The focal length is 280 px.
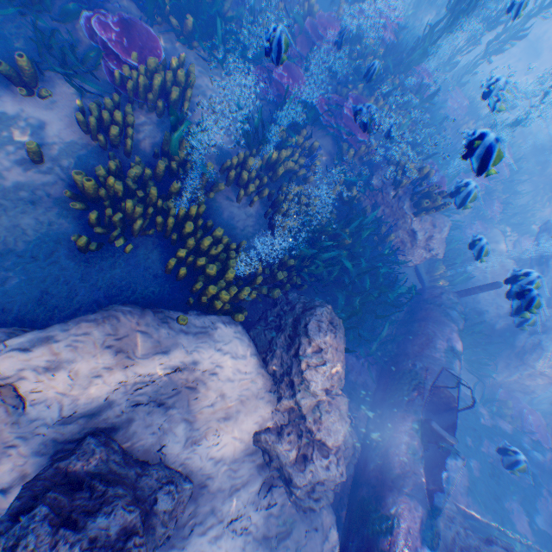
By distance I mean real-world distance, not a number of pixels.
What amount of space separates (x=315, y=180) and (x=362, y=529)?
697 cm

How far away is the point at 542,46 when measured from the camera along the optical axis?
17.3 metres

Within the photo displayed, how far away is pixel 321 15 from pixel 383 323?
27.4 feet

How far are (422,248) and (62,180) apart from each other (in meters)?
8.33

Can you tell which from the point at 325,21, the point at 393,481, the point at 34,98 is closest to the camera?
the point at 393,481

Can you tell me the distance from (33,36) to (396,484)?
9399 mm

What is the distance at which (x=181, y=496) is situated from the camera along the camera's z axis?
10.6ft

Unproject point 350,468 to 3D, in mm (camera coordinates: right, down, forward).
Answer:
(1522, 3931, 5629)

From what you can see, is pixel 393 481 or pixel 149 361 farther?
pixel 393 481

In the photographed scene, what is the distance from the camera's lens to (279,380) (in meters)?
4.40

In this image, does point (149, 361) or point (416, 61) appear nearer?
point (149, 361)

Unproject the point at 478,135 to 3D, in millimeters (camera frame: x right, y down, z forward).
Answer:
(2339, -1621, 3191)

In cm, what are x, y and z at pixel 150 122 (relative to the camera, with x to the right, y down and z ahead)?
(-248, -304, 545)

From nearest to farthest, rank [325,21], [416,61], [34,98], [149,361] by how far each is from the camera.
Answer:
[149,361]
[34,98]
[325,21]
[416,61]

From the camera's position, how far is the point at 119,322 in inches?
137

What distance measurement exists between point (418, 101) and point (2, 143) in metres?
10.7

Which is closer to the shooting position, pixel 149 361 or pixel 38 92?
pixel 149 361

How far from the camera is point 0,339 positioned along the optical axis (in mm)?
2957

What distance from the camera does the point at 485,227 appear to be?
40.1ft

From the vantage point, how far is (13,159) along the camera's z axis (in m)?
4.17

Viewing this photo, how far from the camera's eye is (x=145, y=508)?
299 cm

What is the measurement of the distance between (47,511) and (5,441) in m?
1.14

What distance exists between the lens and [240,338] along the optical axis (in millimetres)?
4457
